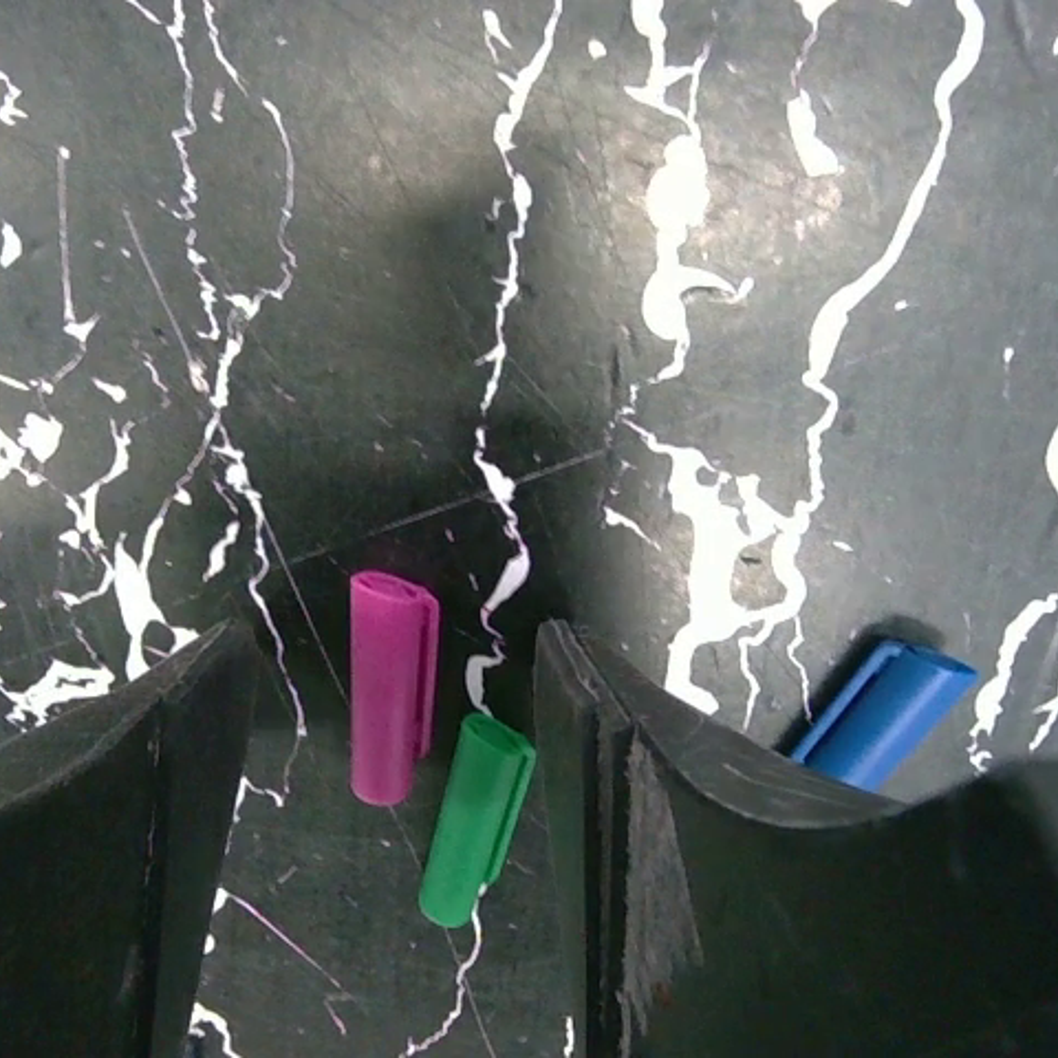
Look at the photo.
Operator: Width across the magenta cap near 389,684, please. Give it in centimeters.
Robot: ~1.5 cm.
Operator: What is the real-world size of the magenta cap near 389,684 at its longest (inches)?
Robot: ~1.6 in.
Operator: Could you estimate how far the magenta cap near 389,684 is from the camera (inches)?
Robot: ~5.7 in.
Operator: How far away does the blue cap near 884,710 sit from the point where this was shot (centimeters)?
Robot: ~14.3 cm.
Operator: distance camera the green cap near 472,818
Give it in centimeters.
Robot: ~15.3 cm.
